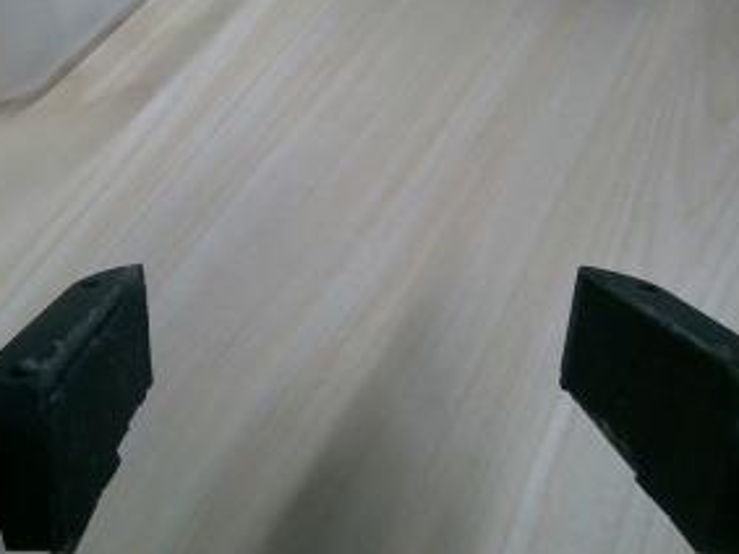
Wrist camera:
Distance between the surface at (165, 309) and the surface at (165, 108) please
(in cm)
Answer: 6.9 centimeters
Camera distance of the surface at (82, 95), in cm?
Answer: 17.1 centimeters
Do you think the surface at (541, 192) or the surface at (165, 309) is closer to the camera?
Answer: the surface at (165, 309)
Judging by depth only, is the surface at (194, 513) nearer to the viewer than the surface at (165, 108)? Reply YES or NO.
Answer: YES
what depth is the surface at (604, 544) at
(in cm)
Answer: 14.0 centimeters
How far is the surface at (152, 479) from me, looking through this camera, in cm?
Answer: 12.9 centimeters
